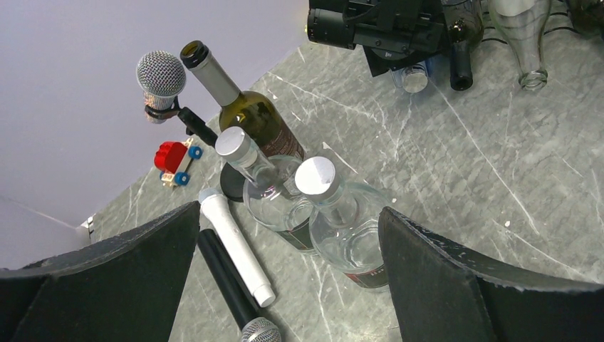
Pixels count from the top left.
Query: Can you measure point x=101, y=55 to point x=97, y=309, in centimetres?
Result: Around 61.6 centimetres.
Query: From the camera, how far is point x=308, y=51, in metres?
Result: Its depth is about 0.710 metres.
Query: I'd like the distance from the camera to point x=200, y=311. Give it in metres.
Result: Maybe 0.485 metres.
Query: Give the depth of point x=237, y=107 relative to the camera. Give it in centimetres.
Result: 35.6 centimetres, roughly.
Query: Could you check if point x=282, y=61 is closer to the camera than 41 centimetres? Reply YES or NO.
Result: NO
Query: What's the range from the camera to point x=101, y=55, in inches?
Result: Maybe 21.5 inches.
